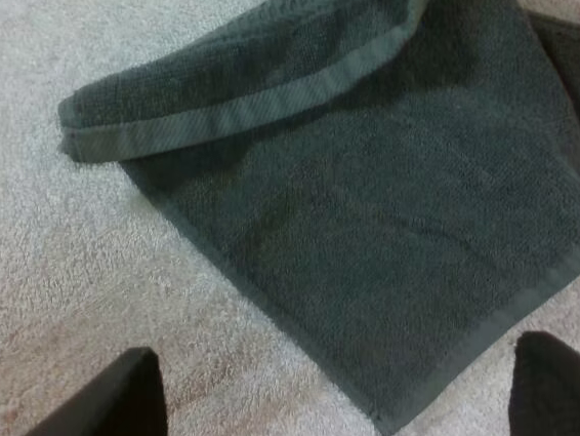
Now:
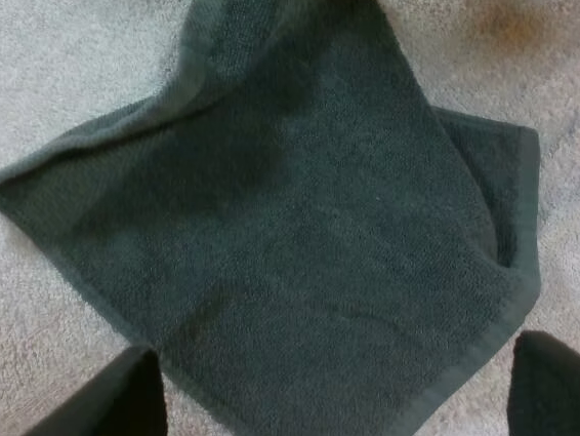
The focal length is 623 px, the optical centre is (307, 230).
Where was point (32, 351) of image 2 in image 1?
[101, 251]
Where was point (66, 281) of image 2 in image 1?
[134, 184]
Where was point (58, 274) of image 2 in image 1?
[126, 176]
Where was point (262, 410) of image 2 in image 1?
[326, 322]
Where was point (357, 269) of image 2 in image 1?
[430, 183]
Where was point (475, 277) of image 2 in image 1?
[559, 197]
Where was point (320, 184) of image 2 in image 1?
[395, 91]
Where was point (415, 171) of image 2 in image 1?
[500, 80]
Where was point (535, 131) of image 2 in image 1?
out of view
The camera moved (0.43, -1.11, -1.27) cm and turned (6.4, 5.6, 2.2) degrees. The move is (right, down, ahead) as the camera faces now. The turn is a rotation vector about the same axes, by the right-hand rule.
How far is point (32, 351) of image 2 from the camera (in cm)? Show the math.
In image 1: (101, 251)
Lens distortion: small
With the camera's turn undone = (101, 251) rotated by (-6.4, -5.6, -2.2) degrees = (31, 333)
Parallax in y = 333 - 351 = -18 px
Pixels from centre = 333 - 230 = 103 px
Depth = (focal length * move down - pixels from centre * move ahead) / parallax = (623 * (-1.11) - 103 * (-1.27)) / (-18) = (-691.53 - (-130.81)) / (-18) = -560.72 / (-18) = 31.2 cm
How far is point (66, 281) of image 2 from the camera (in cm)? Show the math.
In image 1: (134, 184)
Lens distortion: small
With the camera's turn undone = (134, 184) rotated by (-6.4, -5.6, -2.2) degrees = (66, 261)
Parallax in y = 261 - 281 = -20 px
Pixels from centre = 261 - 230 = 31 px
Depth = (focal length * move down - pixels from centre * move ahead) / parallax = (623 * (-1.11) - 31 * (-1.27)) / (-20) = (-691.53 - (-39.37)) / (-20) = -652.16 / (-20) = 32.6 cm
